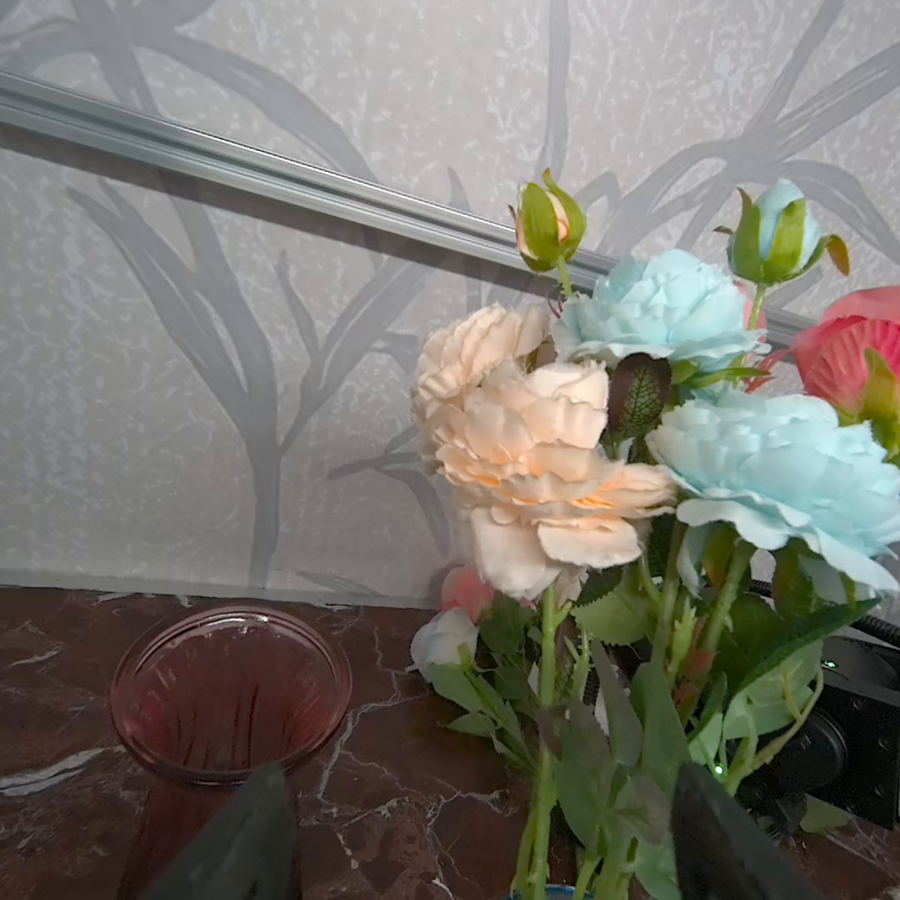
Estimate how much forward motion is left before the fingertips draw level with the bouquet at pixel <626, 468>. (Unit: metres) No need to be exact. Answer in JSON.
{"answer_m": 0.09}
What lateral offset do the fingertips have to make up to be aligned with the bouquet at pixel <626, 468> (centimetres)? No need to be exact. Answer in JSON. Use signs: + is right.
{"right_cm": 4}
